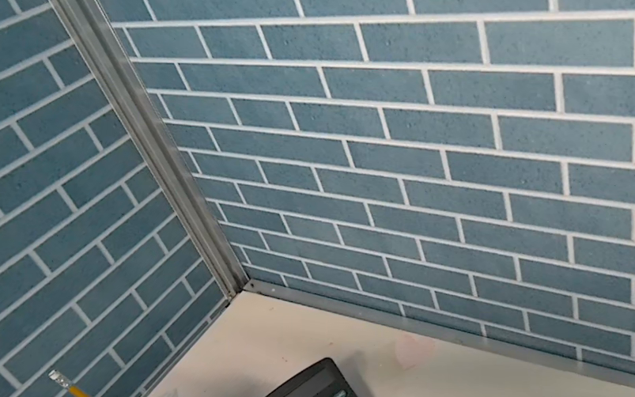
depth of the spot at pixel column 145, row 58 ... 73.0 centimetres
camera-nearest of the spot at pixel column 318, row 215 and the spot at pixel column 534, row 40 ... the spot at pixel column 534, row 40
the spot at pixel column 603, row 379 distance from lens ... 54.1 centimetres
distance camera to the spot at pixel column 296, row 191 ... 71.2 centimetres
